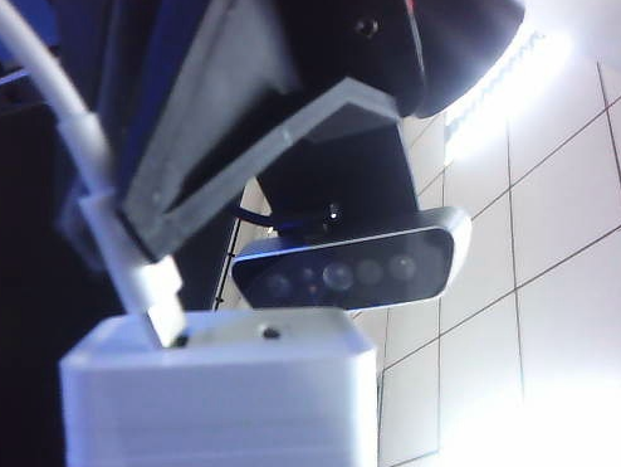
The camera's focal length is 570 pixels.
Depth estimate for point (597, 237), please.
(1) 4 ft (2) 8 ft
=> 2
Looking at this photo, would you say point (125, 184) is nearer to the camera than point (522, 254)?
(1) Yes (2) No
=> 1
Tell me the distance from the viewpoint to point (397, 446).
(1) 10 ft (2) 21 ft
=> 1
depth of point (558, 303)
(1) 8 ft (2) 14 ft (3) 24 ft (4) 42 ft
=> 1
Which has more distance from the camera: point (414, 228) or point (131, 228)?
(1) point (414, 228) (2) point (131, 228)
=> 1
